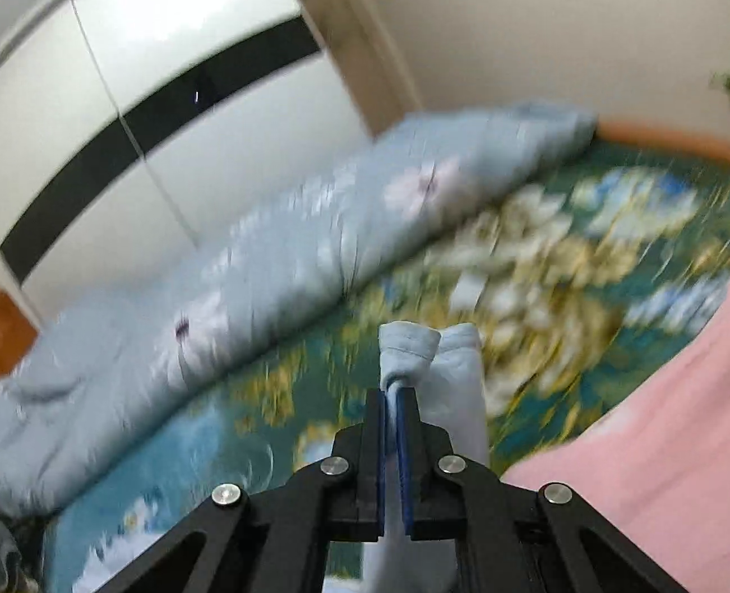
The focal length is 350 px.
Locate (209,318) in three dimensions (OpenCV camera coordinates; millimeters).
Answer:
(-240, 32, 492)

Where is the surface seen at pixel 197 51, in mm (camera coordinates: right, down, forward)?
(-817, -1175, 1193)

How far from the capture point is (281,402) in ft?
1.252

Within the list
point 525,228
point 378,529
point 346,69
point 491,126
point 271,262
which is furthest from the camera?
point 346,69

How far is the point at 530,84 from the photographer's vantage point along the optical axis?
5.537 feet

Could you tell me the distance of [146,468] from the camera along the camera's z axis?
15.77 inches

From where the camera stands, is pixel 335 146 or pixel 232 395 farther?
pixel 335 146

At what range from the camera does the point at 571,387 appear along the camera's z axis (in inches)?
8.82

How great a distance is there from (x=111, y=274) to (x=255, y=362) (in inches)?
57.98

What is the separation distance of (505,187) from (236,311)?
450 mm

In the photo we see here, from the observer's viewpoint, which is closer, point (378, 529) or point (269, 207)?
point (378, 529)

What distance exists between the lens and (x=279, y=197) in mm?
1231

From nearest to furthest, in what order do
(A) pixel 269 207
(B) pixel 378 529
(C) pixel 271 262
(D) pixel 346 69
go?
(B) pixel 378 529 → (C) pixel 271 262 → (A) pixel 269 207 → (D) pixel 346 69

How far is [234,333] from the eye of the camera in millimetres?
464

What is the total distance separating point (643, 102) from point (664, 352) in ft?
5.775

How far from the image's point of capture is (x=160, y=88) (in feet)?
3.938

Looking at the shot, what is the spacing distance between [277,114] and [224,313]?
1.352m

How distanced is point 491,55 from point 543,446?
244.6cm

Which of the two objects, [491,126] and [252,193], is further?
[252,193]

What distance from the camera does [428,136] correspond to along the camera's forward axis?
776 millimetres

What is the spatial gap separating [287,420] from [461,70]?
268.8 centimetres

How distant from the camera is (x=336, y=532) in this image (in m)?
0.064

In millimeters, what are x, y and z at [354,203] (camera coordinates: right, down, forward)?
(-18, -158, 570)
